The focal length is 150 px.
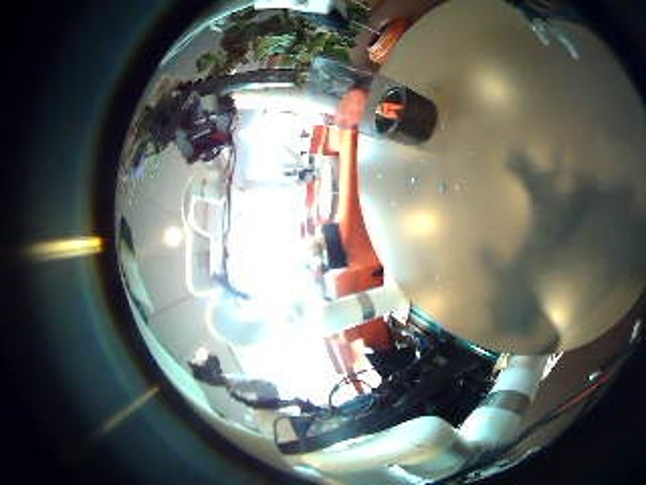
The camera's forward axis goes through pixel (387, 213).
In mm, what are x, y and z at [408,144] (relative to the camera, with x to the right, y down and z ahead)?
(46, -153, 316)

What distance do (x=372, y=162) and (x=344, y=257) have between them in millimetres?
830

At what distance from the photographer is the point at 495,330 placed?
175 millimetres

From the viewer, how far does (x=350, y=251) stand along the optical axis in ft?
3.711

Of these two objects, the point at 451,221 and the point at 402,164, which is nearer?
the point at 451,221

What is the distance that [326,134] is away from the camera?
2522mm

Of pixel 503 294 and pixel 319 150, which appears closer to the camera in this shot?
pixel 503 294

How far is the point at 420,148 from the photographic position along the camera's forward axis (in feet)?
1.037

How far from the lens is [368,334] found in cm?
155.0

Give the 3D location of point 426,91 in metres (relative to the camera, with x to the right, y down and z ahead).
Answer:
(0.091, -0.284, 0.287)

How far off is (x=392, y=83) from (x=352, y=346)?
247.0 cm

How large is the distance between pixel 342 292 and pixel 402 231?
139.4cm

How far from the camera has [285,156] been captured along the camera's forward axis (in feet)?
14.070

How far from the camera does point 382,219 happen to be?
0.450m

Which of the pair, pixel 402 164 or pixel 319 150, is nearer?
pixel 402 164

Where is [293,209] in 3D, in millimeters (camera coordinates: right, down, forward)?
(-3098, -148, 4474)

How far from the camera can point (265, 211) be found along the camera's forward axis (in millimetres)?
3967

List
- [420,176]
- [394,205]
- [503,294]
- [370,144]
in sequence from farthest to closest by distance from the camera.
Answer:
[370,144], [394,205], [420,176], [503,294]

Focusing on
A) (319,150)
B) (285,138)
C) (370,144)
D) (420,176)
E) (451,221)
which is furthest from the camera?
(285,138)

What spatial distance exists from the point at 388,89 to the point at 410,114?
61 mm

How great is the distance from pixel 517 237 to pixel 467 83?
0.925ft

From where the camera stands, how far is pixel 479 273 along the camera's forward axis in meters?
0.215

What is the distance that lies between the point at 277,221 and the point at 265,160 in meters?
2.064
